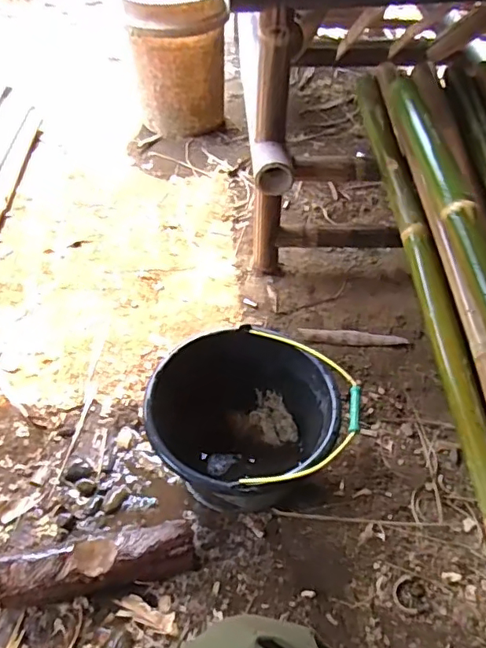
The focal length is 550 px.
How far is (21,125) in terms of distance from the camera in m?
1.626

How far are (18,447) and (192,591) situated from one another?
0.392 metres

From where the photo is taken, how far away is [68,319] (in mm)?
1141

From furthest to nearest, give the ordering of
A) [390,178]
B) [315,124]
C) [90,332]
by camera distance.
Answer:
[315,124]
[90,332]
[390,178]

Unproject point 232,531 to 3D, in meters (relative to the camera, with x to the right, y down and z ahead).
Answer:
(-0.017, 0.330, 0.855)

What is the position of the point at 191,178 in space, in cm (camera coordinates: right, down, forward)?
(-14.0, -39.5, 149.9)

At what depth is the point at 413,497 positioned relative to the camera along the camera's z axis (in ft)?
2.961

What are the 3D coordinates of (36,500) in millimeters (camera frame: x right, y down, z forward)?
(-336, 287, 871)

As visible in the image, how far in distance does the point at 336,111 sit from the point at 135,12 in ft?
2.264

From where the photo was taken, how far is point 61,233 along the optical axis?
4.439ft

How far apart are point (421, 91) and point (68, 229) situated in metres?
0.856

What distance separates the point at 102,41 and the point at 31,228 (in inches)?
47.53

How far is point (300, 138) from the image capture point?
1.665 m

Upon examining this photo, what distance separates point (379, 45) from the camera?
131.4 centimetres

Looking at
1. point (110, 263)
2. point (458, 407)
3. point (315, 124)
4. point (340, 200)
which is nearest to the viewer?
point (458, 407)

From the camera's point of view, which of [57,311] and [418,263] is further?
[57,311]

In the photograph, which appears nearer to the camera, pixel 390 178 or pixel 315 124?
pixel 390 178

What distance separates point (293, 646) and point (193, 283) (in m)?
0.933

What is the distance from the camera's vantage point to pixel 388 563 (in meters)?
0.826

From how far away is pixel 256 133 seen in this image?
101.8cm

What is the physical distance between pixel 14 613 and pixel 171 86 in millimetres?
1350

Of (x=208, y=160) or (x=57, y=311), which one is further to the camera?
(x=208, y=160)

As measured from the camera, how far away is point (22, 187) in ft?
4.723
